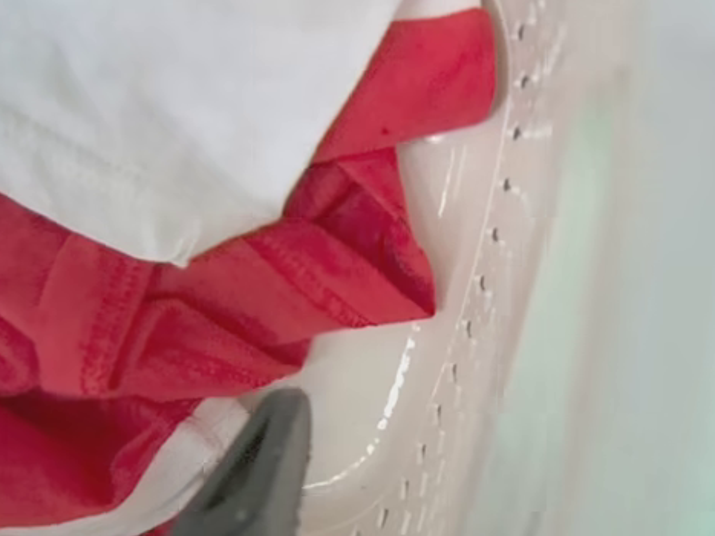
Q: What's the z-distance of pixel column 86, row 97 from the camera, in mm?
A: 193
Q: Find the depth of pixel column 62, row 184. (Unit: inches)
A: 7.6
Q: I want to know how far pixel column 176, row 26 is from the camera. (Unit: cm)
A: 19.3
